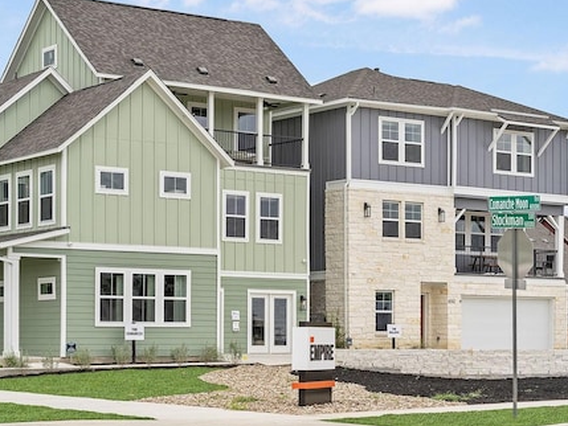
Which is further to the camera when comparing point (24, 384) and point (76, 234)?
point (76, 234)

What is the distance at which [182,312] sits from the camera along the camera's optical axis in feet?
129

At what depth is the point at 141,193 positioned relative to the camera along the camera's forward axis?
3854 centimetres

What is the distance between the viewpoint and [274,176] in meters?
43.0

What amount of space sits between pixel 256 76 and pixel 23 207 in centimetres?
1005

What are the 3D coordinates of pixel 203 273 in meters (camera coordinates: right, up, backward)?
(-2.49, -1.86, -39.67)

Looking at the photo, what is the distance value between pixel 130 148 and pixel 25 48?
30.1 feet

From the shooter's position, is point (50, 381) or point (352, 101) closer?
point (50, 381)

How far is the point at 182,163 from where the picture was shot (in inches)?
1556

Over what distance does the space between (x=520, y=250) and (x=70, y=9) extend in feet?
85.4

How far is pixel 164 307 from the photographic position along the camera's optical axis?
38775mm

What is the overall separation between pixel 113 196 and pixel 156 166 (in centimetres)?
181

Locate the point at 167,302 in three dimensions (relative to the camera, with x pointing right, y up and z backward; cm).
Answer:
(-353, -271, -3887)

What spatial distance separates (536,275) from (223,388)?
88.4ft

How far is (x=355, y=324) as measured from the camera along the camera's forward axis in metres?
44.5

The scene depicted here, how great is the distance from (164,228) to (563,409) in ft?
59.9

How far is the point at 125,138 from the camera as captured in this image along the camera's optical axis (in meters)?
38.3

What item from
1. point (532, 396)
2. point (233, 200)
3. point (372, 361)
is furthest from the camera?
point (233, 200)

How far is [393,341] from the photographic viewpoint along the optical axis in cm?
4424

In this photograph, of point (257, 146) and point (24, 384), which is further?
point (257, 146)

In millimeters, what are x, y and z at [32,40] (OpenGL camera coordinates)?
(-8846, 6081, -44942)

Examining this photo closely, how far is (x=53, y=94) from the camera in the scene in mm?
42139

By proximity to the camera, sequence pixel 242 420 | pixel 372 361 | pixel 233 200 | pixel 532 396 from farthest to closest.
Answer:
1. pixel 233 200
2. pixel 372 361
3. pixel 532 396
4. pixel 242 420
